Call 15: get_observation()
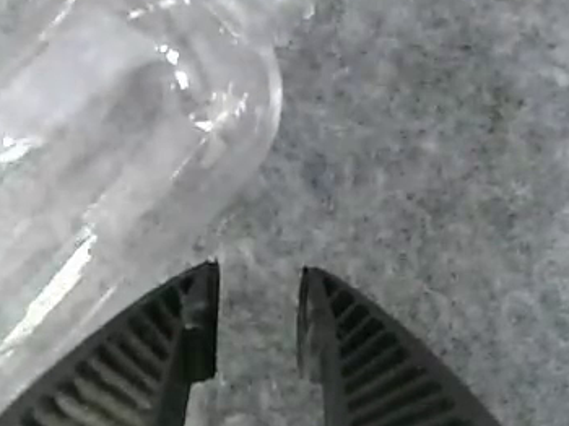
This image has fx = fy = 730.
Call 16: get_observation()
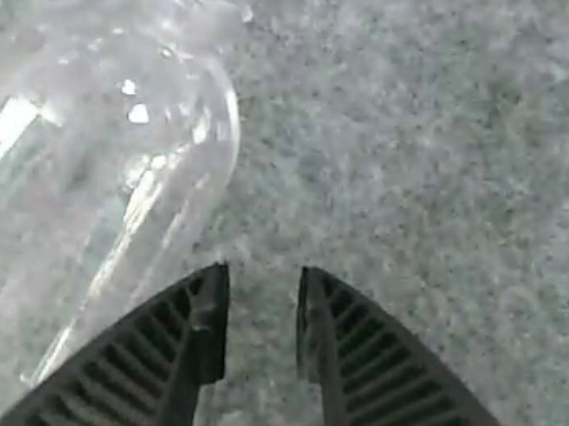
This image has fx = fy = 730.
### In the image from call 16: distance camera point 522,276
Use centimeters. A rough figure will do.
14cm

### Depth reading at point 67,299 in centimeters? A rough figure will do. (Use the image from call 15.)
14cm

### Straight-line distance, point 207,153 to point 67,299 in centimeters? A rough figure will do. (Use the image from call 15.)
4cm

